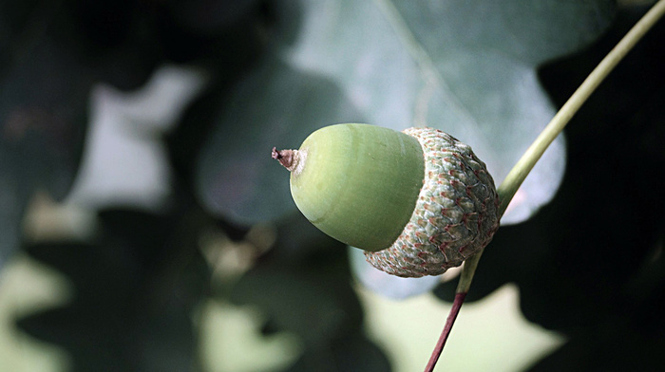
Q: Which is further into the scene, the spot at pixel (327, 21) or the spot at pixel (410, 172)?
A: spot at pixel (327, 21)
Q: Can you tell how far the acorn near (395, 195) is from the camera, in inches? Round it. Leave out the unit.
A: 4
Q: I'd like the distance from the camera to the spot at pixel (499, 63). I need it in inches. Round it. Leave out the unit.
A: 5
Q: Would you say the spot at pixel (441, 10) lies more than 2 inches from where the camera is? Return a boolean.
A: True
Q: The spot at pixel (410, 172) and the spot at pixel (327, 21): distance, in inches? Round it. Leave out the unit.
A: 2
